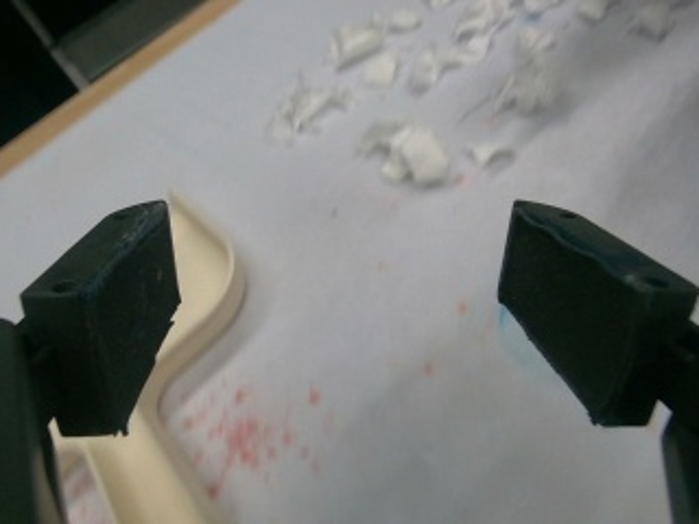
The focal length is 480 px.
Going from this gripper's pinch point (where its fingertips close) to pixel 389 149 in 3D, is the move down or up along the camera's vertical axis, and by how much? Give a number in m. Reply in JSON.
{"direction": "up", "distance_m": 0.057}

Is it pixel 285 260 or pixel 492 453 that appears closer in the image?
pixel 492 453

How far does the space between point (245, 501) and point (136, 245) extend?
12.2 centimetres

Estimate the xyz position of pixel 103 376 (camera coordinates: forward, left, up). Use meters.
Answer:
(0.074, 0.040, -0.019)

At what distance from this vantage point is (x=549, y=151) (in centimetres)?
23.3

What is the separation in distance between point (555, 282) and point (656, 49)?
232 millimetres

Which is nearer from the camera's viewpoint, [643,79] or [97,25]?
[643,79]

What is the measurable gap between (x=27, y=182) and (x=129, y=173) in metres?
0.100

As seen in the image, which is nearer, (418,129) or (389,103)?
(418,129)

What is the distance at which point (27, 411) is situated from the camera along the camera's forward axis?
0.056 meters

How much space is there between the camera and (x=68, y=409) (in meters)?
0.074

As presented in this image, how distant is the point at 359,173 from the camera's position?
0.843ft

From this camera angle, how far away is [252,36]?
38.6 cm

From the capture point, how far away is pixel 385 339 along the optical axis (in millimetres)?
195

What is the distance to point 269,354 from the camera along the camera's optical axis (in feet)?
0.668

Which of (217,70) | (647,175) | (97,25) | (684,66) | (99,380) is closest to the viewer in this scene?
(99,380)

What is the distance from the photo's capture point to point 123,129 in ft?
1.155

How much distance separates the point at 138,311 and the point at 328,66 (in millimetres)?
283

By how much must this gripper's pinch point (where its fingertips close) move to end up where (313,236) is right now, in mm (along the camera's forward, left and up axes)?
(130, 15, 8)

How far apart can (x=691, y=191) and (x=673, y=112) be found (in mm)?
49

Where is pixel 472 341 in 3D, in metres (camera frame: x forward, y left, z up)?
(0.186, -0.047, -0.031)

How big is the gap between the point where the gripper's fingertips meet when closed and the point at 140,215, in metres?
0.042

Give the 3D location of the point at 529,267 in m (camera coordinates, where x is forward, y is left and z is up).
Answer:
(0.100, -0.037, -0.001)

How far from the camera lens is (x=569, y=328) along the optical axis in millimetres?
90

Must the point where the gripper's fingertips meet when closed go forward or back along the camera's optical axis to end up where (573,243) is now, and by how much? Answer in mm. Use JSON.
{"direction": "back", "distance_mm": 20}

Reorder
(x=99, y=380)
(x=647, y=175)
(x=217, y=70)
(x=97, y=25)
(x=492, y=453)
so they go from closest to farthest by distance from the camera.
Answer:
(x=99, y=380)
(x=492, y=453)
(x=647, y=175)
(x=217, y=70)
(x=97, y=25)
